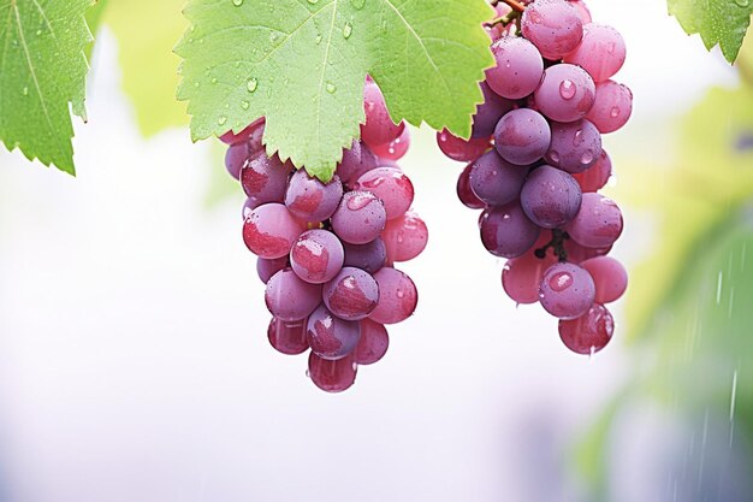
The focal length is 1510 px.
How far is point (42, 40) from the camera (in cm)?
54.2
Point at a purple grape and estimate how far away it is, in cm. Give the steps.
Pixel: (515, 68)
Edges: (511, 99), (517, 36)
Size in pixels = √((517 - 511)² + (99 - 36)²) = 63 px
Real size ≈ 2.1 cm
Depth = focal length × real size / size in pixels = 1510 × 2.1 / 63 = 50.3 cm
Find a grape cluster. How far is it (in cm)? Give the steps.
Pixel: (332, 244)
Edges: (339, 389), (366, 83)
Size in pixels = √((366 - 339)² + (389 - 83)²) = 307 px
Real size ≈ 10.6 cm
Depth = focal length × real size / size in pixels = 1510 × 10.6 / 307 = 52.1 cm
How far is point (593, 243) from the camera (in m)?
0.540
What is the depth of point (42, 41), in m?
0.542
